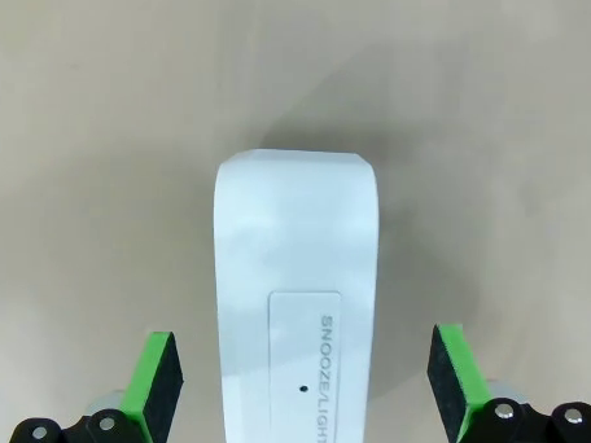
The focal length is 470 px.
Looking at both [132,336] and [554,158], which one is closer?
[554,158]

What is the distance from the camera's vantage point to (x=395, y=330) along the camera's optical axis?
0.214 m

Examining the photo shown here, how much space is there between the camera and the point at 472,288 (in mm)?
208

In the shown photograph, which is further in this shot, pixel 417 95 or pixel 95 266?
pixel 95 266

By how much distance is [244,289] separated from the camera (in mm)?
136

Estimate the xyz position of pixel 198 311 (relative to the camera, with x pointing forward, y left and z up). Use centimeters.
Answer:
(21.6, 4.5, -4.2)

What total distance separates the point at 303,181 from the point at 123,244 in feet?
0.376

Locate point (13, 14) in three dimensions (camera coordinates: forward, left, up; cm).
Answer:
(18.8, 13.9, 10.1)

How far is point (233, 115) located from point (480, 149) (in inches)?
4.23

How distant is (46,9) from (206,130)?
0.102 meters

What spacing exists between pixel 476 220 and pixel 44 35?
21.8cm

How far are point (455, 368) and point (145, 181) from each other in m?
0.151

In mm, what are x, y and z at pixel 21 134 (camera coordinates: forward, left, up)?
(201, 134, 42)

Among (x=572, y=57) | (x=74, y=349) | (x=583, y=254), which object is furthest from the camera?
(x=74, y=349)

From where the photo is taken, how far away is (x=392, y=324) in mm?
213

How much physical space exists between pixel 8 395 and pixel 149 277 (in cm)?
13.5

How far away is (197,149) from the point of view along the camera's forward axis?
0.200 meters

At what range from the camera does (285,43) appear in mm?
188

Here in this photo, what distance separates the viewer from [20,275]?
21.8 centimetres

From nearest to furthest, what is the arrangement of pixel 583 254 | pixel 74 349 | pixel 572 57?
1. pixel 572 57
2. pixel 583 254
3. pixel 74 349

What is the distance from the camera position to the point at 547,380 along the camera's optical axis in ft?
0.714

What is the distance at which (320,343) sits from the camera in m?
0.139
